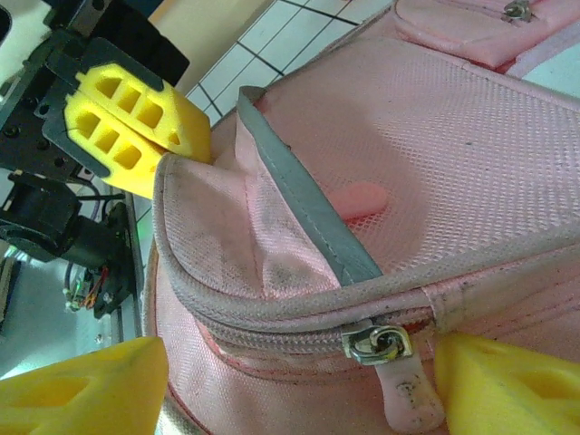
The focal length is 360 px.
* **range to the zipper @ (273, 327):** 8.5 cm
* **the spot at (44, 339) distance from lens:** 52.8 cm
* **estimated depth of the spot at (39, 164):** 18.4 cm
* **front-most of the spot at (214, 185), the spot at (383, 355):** the spot at (383, 355)
